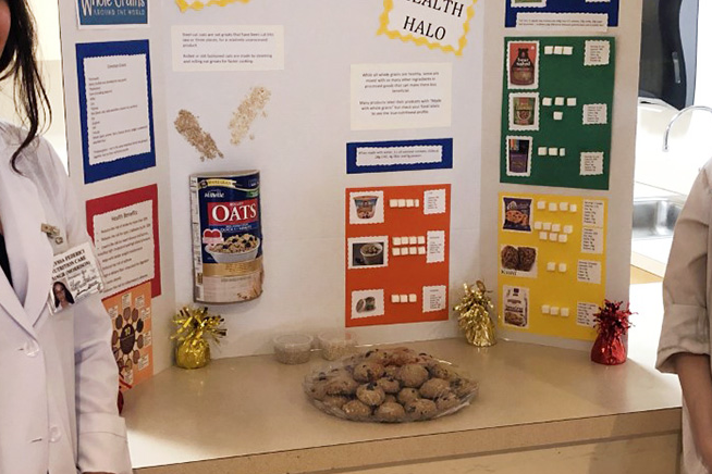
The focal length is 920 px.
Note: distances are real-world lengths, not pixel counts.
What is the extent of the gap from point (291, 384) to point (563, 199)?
0.67 meters

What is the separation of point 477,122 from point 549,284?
1.22 feet

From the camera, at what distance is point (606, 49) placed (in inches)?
71.1

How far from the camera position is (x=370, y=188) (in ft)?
6.16

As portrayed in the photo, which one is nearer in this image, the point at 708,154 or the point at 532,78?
the point at 532,78

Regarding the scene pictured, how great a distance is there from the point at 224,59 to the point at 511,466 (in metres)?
0.92

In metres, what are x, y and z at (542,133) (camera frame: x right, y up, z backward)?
(0.38, 0.21, -1.87)

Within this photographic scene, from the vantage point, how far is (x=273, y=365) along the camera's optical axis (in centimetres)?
186

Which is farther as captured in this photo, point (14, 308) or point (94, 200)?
point (94, 200)

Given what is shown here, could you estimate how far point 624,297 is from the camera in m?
1.90

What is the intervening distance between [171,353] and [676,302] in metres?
0.97

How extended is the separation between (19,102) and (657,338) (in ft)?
4.65

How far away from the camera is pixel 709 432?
1.45m

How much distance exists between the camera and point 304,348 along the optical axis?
6.11 ft

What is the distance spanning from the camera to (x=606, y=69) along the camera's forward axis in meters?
1.82

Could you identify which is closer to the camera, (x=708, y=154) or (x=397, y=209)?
(x=397, y=209)

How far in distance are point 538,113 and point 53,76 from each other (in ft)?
9.26

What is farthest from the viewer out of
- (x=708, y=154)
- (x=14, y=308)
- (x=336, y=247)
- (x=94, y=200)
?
(x=708, y=154)

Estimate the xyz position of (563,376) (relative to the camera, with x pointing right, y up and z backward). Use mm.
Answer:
(402, -271, -1792)

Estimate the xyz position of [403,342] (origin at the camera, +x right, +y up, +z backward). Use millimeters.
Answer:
(101, -227, -1974)

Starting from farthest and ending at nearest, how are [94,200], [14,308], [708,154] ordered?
[708,154], [94,200], [14,308]

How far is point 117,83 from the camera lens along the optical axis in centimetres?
163

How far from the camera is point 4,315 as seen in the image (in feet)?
3.64
